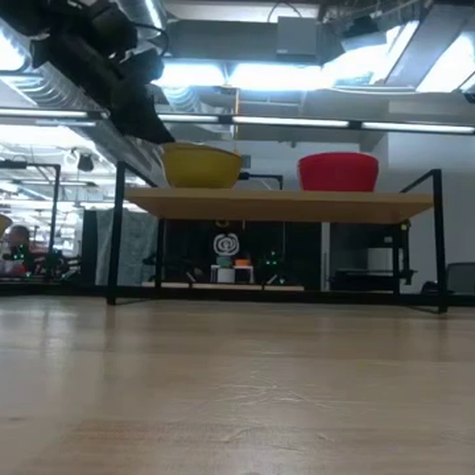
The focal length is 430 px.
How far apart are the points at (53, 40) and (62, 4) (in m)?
0.046
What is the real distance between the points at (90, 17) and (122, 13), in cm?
4.7
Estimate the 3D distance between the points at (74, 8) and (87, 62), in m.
0.067
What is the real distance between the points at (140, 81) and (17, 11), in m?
0.175
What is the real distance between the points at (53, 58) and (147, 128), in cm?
14.7
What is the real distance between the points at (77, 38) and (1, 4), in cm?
8.9
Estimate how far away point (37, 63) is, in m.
0.574
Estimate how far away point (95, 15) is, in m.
0.612
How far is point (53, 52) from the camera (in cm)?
57.1
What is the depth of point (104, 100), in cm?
59.6
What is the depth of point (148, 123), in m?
0.619
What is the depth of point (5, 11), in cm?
54.2
